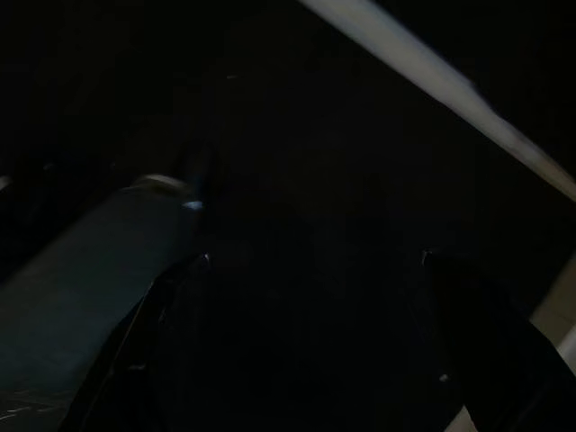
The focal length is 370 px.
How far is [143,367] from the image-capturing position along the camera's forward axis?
69 mm

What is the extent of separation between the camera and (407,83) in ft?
2.072

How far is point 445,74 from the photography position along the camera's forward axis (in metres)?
0.631

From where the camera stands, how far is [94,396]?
0.066 meters

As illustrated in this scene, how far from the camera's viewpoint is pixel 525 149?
0.687 m

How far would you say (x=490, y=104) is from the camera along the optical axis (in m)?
0.648
